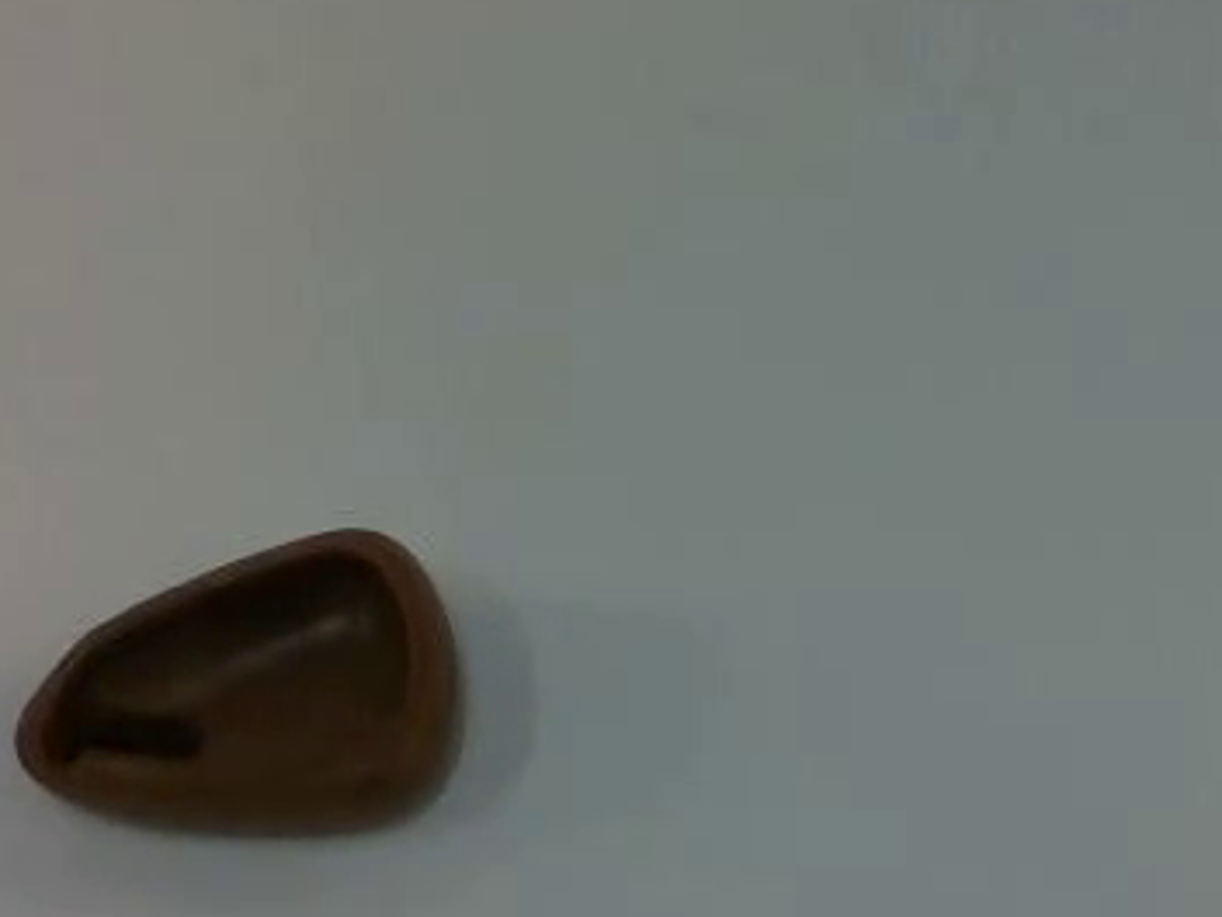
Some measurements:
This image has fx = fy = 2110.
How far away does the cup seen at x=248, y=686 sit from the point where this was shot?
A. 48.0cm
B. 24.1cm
A. 48.0cm
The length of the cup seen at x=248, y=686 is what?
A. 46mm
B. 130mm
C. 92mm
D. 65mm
C. 92mm
